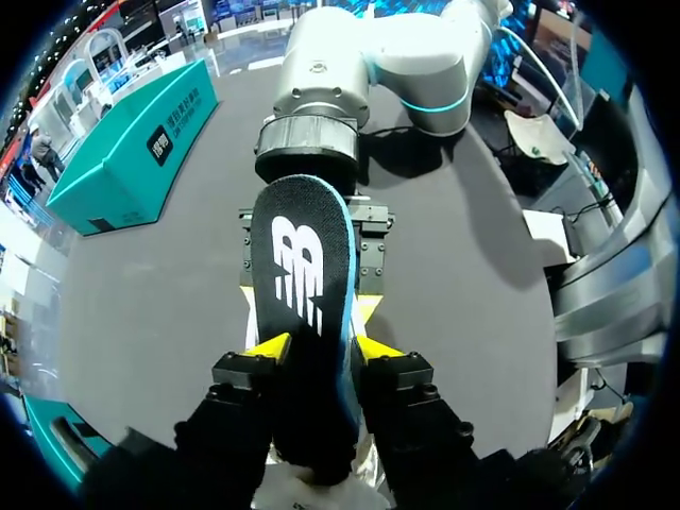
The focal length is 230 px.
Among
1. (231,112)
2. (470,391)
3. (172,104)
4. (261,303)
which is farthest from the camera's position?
(231,112)

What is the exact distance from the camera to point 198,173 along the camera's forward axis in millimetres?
313

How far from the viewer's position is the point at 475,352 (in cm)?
20.3

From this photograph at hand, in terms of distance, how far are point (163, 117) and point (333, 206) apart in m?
0.373

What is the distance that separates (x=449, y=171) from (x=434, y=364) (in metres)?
0.290

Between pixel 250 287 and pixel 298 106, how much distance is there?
6.53 inches

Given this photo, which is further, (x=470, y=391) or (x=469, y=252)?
(x=469, y=252)

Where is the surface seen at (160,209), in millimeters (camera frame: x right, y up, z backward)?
(-279, 72, -282)

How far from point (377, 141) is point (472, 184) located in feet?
0.570

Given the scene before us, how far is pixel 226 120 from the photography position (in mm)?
379

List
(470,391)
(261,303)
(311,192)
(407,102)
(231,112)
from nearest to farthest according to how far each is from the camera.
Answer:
(311,192) → (261,303) → (470,391) → (407,102) → (231,112)

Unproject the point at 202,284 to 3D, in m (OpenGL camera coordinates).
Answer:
(-0.156, -0.036, -0.237)

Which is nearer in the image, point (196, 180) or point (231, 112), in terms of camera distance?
point (196, 180)

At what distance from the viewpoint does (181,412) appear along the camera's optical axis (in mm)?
168

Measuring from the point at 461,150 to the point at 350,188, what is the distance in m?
0.326

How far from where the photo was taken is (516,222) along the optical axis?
27.8 centimetres

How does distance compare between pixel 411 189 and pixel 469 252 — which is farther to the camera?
pixel 411 189

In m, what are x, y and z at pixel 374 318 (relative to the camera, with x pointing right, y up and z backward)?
(0.043, -0.066, -0.224)

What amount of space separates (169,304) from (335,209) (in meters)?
0.253

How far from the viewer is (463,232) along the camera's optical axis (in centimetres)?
26.8

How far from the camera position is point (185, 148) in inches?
12.87

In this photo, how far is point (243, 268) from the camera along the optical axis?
0.186 meters

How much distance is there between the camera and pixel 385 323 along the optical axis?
0.221 m
